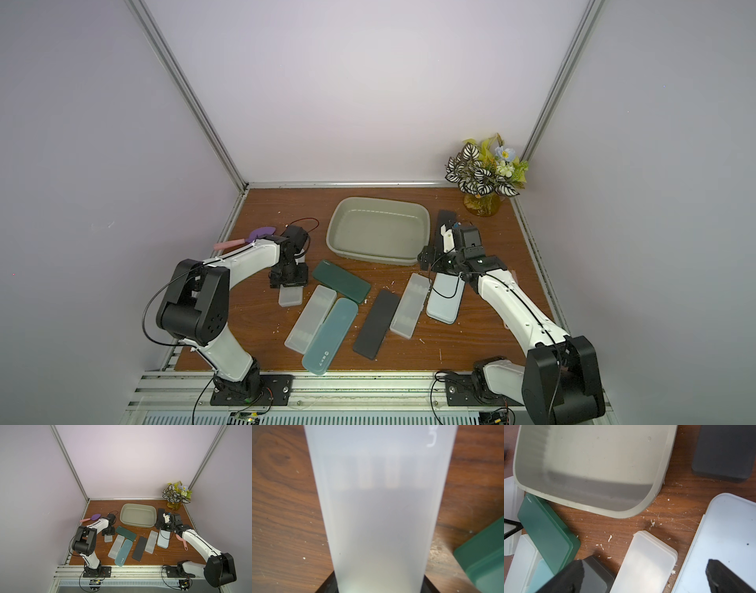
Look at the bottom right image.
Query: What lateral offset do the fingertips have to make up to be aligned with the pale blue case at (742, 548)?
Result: Right: 11.3cm
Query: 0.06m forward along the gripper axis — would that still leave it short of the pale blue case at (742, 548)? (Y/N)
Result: N
